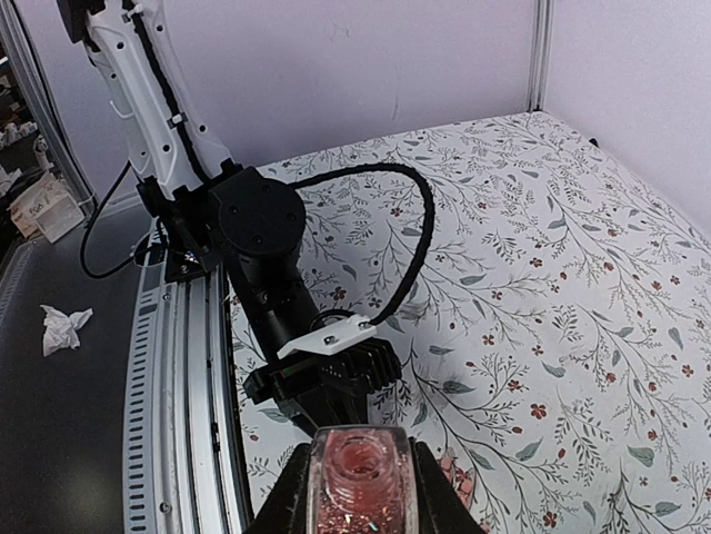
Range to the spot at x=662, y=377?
30.3 centimeters.

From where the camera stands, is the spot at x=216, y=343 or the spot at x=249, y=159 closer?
The spot at x=216, y=343.

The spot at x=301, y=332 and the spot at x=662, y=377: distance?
37.9 centimeters.

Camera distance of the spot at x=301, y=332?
28.1 centimeters.

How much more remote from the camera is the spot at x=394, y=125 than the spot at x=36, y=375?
37.8 centimeters.

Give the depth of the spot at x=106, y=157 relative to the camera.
61.4 centimeters.

